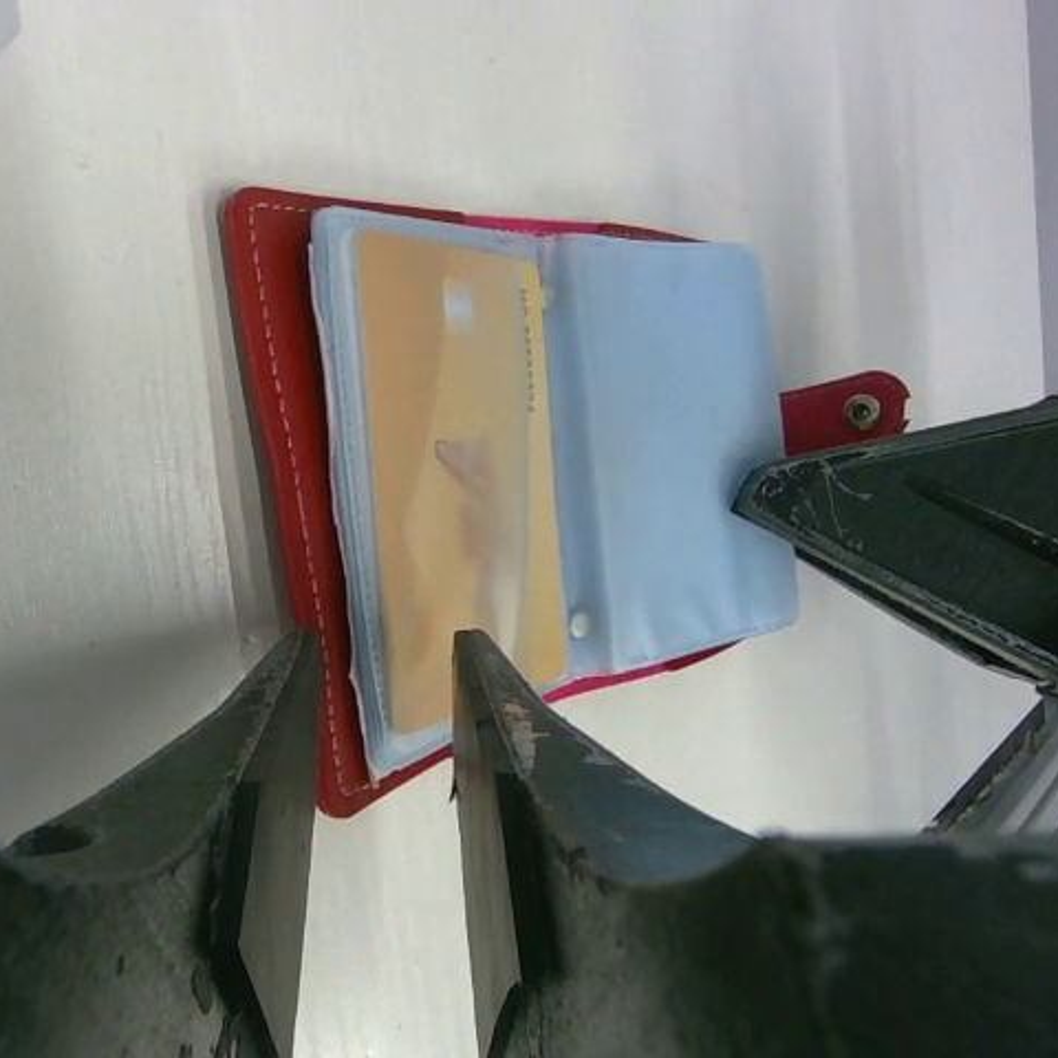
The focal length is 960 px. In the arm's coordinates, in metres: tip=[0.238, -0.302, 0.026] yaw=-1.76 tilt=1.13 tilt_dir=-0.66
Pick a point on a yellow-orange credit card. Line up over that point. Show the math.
Yellow-orange credit card: at (450, 303)
Spot straight below the gripper: (360, 649)
Offset right in the image ≈ 0.019 m
Offset up in the image ≈ 0.060 m
Image right, in the arm's axes = (cos(yaw), sin(yaw)) = (cos(-1.76), sin(-1.76)) = (-0.188, -0.982)
Image up, in the arm's axes = (-sin(yaw), cos(yaw)) = (0.982, -0.188)
Move = offset right · image right + offset up · image up = 0.019 · (-0.188, -0.982) + 0.060 · (0.982, -0.188) = (0.055, -0.030) m
Target = tip + move = (0.238, -0.302) + (0.055, -0.030) = (0.293, -0.332) m
Distance to move = √(0.055² + (-0.030)²) = 0.063 m
Lined up already (within 0.02 m)? 0.063 ≥ 0.02, so no
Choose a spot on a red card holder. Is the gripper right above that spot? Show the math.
Red card holder: at (263, 214)
Spot straight below the gripper: (360, 649)
Offset right in the image ≈ -0.016 m
Offset up in the image ≈ 0.068 m
Image right, in the arm's axes = (cos(yaw), sin(yaw)) = (cos(-1.76), sin(-1.76)) = (-0.188, -0.982)
Image up, in the arm's axes = (-sin(yaw), cos(yaw)) = (0.982, -0.188)
Move = offset right · image right + offset up · image up = -0.016 · (-0.188, -0.982) + 0.068 · (0.982, -0.188) = (0.070, 0.003) m
Target = tip + move = (0.238, -0.302) + (0.070, 0.003) = (0.308, -0.299) m
Distance to move = √(0.070² + 0.003²) = 0.070 m
Lined up (within 0.02 m)? 0.070 ≥ 0.02, so no
